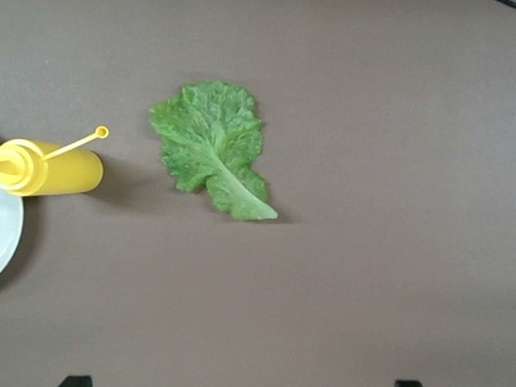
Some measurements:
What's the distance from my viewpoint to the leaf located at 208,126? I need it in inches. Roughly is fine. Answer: 21 in
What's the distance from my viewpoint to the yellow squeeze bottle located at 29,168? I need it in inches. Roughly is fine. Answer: 16 in
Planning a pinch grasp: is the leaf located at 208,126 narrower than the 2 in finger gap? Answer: No
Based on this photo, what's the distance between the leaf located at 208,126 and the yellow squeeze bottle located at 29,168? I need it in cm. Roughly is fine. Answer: 19 cm
